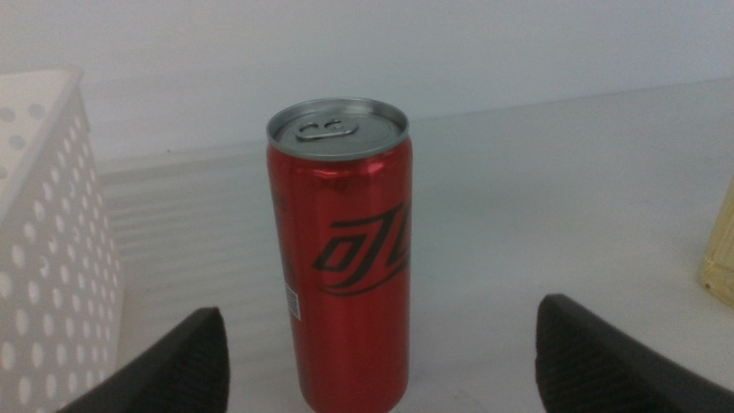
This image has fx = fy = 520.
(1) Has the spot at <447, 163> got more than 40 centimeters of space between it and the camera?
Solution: Yes
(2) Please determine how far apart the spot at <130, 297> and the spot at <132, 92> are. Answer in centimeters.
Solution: 23.1 centimeters
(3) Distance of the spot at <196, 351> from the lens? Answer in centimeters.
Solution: 10.0 centimeters
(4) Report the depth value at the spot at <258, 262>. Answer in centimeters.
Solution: 37.3 centimeters
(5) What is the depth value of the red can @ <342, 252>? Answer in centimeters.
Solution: 18.9 centimeters
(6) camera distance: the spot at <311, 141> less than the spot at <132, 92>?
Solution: Yes
